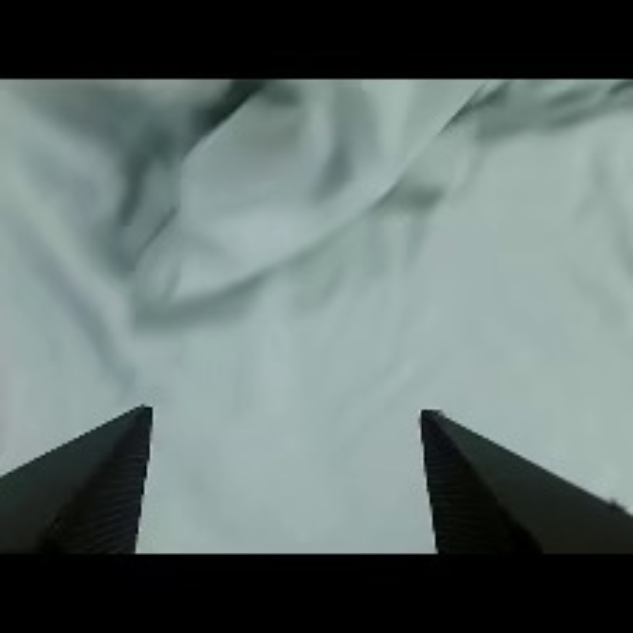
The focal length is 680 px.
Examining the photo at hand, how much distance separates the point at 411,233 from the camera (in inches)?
12.36

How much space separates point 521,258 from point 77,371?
21.4 cm

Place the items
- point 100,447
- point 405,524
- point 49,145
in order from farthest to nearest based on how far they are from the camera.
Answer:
point 405,524, point 49,145, point 100,447

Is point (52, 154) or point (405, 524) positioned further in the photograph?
point (405, 524)

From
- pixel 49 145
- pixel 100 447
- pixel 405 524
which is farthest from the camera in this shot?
pixel 405 524

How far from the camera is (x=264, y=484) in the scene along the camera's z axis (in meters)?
0.312

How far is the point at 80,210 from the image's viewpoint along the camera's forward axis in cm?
27.0

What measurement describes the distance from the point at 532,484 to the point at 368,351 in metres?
0.231

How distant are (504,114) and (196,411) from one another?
199 millimetres

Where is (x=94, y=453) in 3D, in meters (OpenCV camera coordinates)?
(-0.028, 0.018, 0.095)

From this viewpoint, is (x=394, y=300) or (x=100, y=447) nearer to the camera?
(x=100, y=447)

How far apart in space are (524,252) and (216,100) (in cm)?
16.5

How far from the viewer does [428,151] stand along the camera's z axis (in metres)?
0.311

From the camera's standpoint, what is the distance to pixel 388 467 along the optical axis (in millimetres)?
329

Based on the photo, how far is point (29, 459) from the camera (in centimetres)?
28.1

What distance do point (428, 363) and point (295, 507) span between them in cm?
9.3

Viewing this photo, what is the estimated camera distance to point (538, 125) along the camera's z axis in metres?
0.326

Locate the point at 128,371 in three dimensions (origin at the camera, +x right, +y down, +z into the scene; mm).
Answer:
(-70, 18, 285)

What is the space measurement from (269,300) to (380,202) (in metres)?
0.068

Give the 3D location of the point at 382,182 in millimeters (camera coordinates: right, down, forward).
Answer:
(40, -66, 306)

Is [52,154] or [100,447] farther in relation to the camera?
[52,154]

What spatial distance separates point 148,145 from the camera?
0.274 meters

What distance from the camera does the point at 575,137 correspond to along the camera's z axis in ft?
1.093
